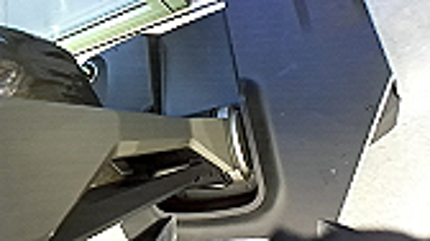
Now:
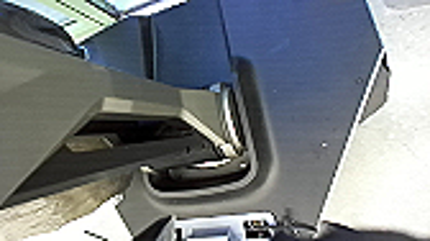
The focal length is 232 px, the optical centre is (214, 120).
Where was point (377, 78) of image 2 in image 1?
[387, 103]
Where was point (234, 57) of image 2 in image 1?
[241, 80]
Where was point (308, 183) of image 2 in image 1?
[317, 209]
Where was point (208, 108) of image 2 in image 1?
[217, 137]
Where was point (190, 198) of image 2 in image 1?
[196, 221]
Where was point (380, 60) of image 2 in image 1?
[390, 86]
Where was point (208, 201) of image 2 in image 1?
[215, 224]
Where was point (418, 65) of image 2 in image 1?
[429, 85]
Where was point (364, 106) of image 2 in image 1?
[375, 129]
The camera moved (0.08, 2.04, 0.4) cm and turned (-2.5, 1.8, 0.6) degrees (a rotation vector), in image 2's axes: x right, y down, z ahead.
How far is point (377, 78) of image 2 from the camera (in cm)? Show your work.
Same point in image 1: (387, 103)
Lens distortion: small
Without the rotation = (387, 103) rotated by (2.5, -1.8, -0.6) degrees = (376, 92)
Shift in y = 92 - 78 = 14 px
Pixels from centre = 92 - 120 = -28 px
Depth = (focal length * move down - pixels from centre * move ahead) / shift = (232 * 2.04 - (-28) * 0.4) / 14 = (473.28 - (-11.2)) / 14 = 484.48 / 14 = 34.6 cm
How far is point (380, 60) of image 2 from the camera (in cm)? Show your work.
Same point in image 1: (390, 86)
Lens distortion: small
Without the rotation = (390, 86) rotated by (2.5, -1.8, -0.6) degrees = (380, 75)
Shift in y = 75 - 60 = 15 px
Pixels from centre = 75 - 120 = -45 px
Depth = (focal length * move down - pixels from centre * move ahead) / shift = (232 * 2.04 - (-45) * 0.4) / 15 = (473.28 - (-18)) / 15 = 491.28 / 15 = 32.8 cm
